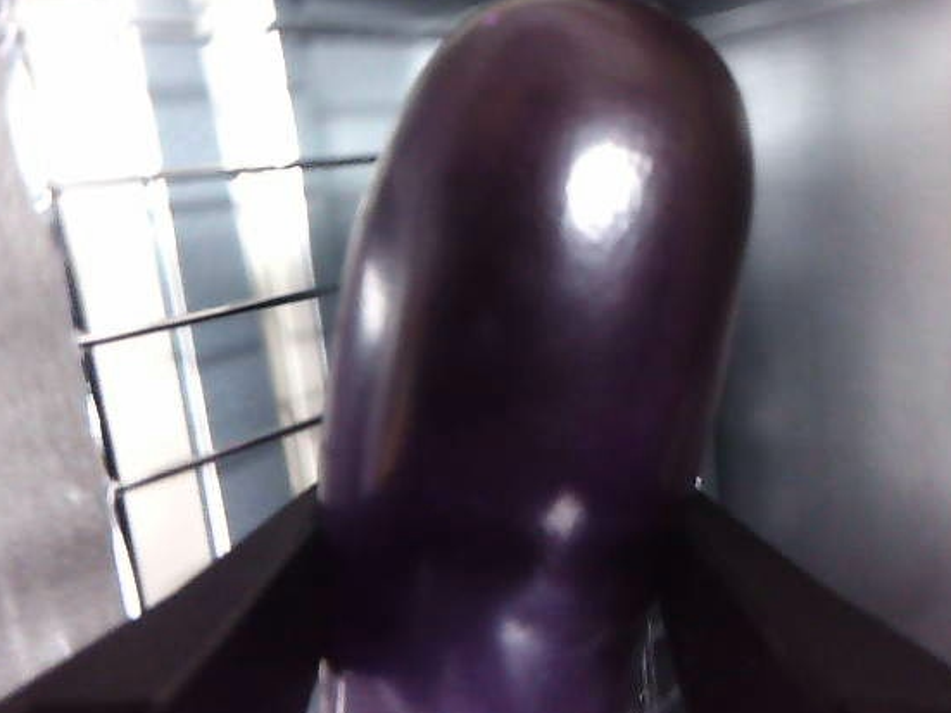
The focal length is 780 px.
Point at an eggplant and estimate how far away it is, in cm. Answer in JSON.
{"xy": [530, 328], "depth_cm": 8.6}
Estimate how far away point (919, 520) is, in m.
0.281
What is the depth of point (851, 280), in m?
0.278
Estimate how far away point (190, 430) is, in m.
0.201
